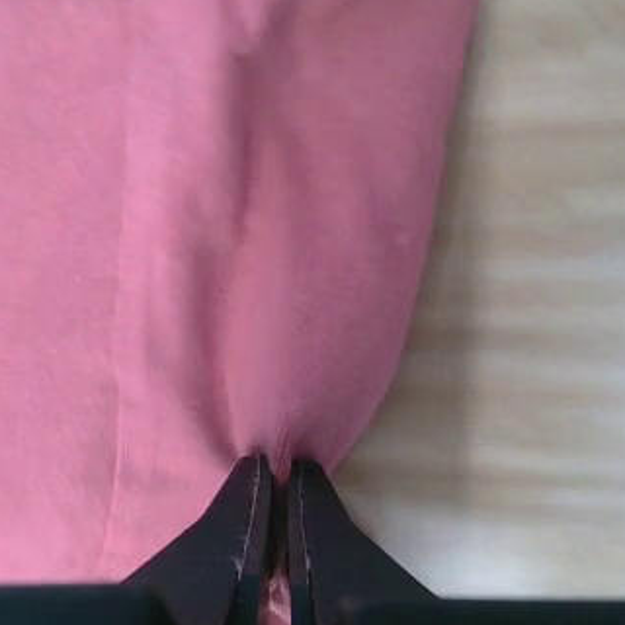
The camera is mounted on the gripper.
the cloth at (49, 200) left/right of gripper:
Left.
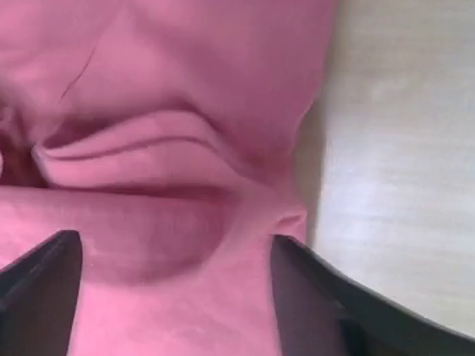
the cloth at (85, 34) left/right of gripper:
Left.
